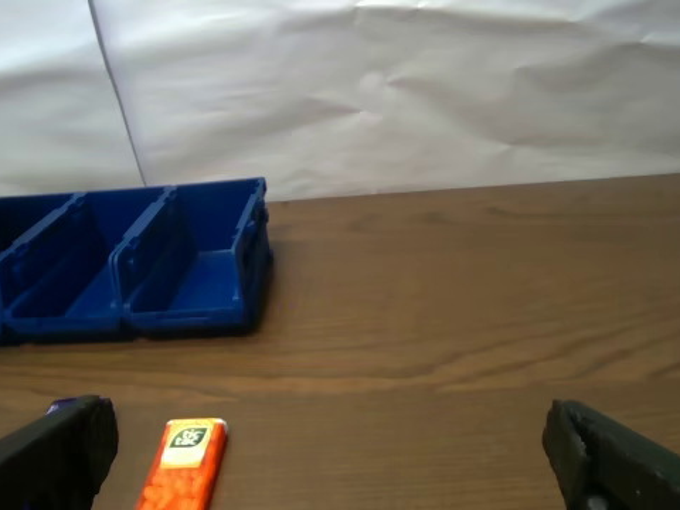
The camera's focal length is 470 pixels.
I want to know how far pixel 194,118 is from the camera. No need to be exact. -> ~55 cm
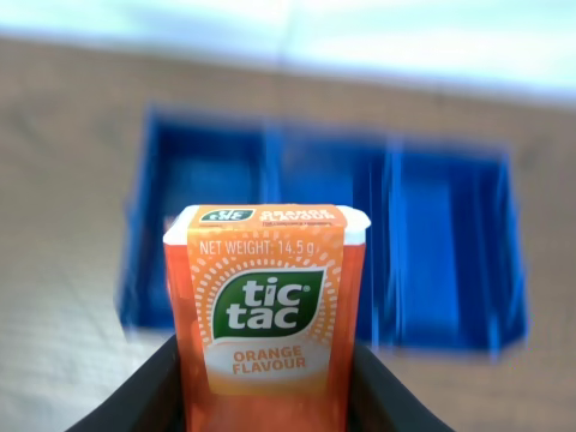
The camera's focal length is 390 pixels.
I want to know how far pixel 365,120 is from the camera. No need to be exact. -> ~44 cm
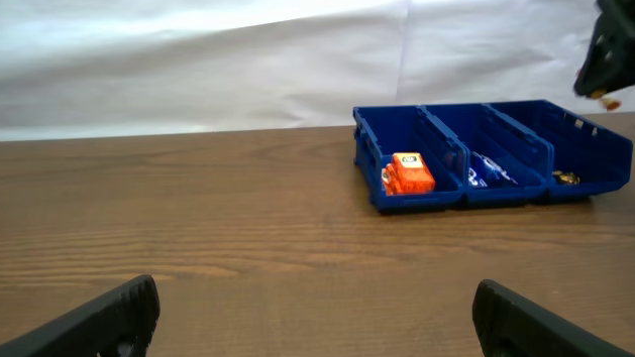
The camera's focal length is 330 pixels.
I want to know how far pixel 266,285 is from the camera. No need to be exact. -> ~30 cm
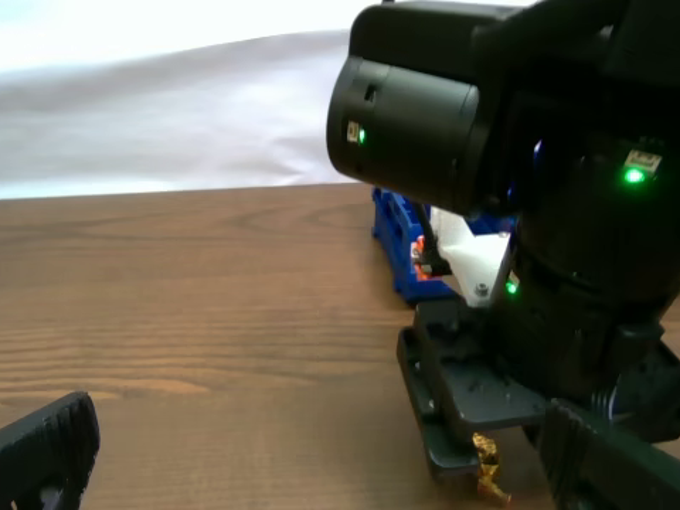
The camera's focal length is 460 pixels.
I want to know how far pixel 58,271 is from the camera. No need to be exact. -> ~43 cm
